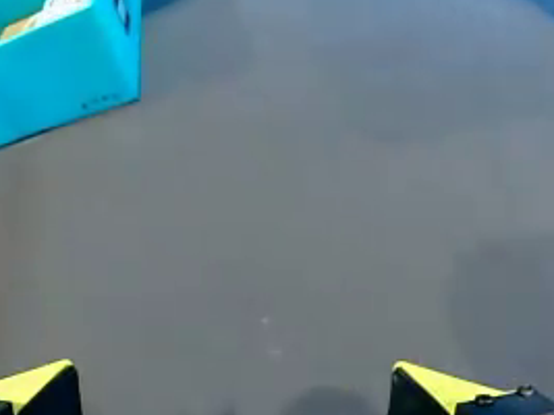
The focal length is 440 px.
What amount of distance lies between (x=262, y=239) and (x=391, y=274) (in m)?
0.111

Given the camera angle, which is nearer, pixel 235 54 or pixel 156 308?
pixel 156 308

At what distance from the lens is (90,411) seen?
0.302 meters

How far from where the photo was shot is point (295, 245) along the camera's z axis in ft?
1.195

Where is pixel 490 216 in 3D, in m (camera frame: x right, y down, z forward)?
(0.188, 0.008, 0.353)

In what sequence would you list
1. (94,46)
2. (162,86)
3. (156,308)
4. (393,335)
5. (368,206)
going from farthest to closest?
(162,86)
(94,46)
(368,206)
(156,308)
(393,335)

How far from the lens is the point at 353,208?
37.6 cm

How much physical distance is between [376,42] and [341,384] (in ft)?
1.270

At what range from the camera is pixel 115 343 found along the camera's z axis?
334 millimetres

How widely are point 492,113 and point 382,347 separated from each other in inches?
10.67

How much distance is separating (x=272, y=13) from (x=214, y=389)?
471 mm

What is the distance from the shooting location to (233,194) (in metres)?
0.401

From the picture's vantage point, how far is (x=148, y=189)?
416 mm

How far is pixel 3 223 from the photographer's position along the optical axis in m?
0.420

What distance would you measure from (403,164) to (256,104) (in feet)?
0.555

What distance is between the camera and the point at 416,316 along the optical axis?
318 mm

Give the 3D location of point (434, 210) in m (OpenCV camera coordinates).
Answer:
(0.137, 0.003, 0.364)

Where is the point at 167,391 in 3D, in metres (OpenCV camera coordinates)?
(-0.082, 0.141, 0.307)

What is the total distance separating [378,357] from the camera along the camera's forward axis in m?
0.305

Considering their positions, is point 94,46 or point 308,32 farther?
point 308,32

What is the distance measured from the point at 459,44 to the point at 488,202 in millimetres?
228

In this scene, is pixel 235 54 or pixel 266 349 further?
pixel 235 54

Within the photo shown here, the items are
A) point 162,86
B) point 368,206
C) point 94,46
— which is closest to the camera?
point 368,206
